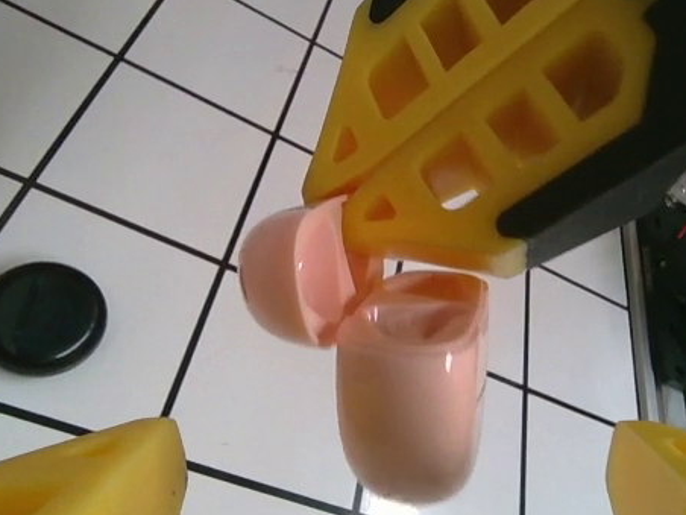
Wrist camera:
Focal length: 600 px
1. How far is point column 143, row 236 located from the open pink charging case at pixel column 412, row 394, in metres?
0.256 m
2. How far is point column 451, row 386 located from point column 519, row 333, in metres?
0.328 m
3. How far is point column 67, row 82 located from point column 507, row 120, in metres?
0.306 m
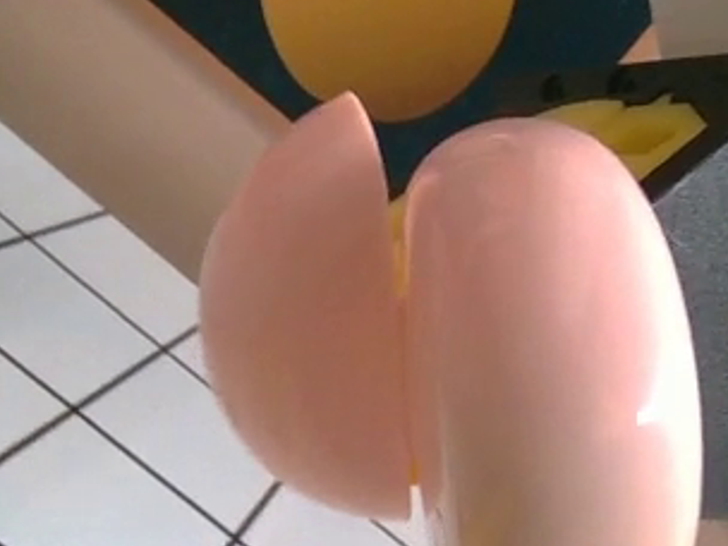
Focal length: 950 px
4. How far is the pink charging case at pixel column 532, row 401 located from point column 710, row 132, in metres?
0.055 m
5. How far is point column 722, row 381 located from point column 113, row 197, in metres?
0.672 m
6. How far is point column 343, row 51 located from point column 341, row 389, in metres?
0.619 m
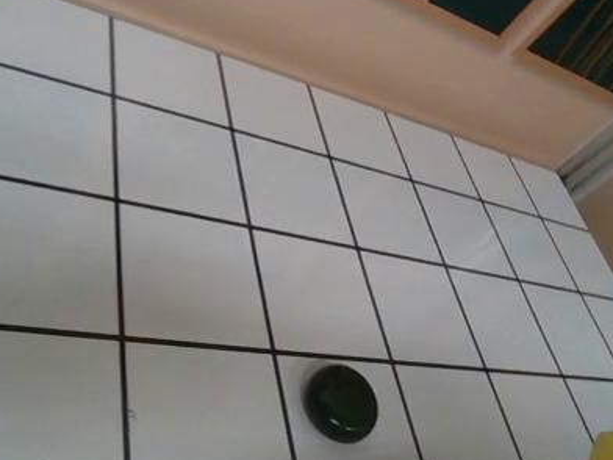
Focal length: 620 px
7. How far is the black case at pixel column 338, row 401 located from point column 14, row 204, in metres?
0.226 m
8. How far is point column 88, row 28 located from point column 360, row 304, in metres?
0.305 m
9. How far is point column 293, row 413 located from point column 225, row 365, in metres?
0.051 m
